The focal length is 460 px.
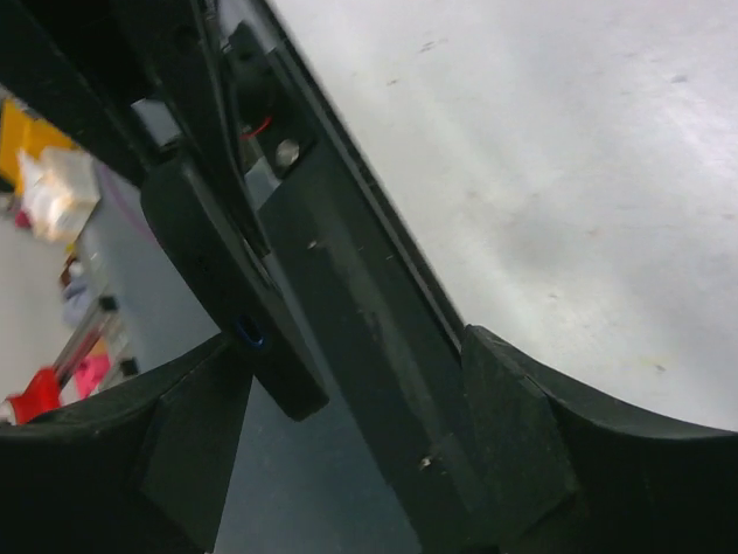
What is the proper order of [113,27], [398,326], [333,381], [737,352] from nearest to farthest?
[113,27], [737,352], [398,326], [333,381]

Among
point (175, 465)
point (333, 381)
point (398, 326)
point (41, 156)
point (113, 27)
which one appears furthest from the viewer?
point (41, 156)

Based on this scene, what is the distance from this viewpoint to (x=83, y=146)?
13.3 centimetres

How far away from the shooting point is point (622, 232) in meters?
0.315

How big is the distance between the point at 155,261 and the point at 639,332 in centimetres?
63.8

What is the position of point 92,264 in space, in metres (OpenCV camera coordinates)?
(-0.506, -0.023, 0.834)

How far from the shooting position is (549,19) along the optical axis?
0.341 metres

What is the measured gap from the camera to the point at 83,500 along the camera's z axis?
0.191 feet

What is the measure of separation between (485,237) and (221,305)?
0.987 feet

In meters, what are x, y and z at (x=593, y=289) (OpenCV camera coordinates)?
(0.161, 0.009, 0.328)

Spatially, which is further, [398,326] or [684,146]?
[398,326]

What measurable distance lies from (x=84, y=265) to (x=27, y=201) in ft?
0.476

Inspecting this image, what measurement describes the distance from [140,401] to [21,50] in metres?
0.095

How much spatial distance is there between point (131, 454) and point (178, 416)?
17 mm

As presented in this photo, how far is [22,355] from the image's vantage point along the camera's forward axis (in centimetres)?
232.3

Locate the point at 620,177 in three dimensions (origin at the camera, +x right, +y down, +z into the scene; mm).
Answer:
(174, -69, 316)

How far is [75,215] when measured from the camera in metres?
0.802

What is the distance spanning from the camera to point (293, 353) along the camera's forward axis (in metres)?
0.119

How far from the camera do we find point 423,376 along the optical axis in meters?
0.415

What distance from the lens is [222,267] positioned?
0.341 feet

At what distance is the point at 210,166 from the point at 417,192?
11.23 inches

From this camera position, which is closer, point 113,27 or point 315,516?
point 113,27
